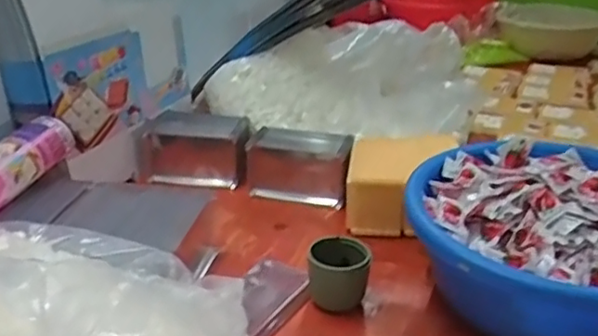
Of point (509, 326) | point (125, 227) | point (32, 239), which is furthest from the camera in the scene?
point (125, 227)

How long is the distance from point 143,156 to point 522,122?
0.682 metres

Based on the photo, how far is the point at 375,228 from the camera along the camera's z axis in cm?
80.6

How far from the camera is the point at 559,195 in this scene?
0.698 m

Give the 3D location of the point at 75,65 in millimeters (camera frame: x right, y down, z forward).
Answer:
(-289, -133, 818)

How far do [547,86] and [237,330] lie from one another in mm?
1030

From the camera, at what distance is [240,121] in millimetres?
992

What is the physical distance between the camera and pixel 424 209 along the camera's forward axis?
2.152 feet

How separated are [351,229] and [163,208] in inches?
9.46

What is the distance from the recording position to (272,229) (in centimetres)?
83.6

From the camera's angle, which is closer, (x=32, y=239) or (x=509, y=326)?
(x=509, y=326)

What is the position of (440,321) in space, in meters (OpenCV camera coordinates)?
(0.154, 0.167, 0.686)

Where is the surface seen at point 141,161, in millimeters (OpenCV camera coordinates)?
(-233, -10, 936)

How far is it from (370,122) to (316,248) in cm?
43.2

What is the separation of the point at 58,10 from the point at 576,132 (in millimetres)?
884

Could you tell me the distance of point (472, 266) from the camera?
0.557 meters

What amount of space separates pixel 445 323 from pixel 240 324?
0.238 m

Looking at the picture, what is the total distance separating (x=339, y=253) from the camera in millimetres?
689

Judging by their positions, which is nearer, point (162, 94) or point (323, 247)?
point (323, 247)

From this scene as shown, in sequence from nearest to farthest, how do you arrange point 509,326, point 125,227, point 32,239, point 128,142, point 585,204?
point 509,326 < point 32,239 < point 585,204 < point 125,227 < point 128,142

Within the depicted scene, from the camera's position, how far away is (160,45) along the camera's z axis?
3.380ft

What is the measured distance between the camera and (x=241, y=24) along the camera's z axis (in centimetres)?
134.8

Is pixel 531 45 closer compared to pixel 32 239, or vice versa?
pixel 32 239
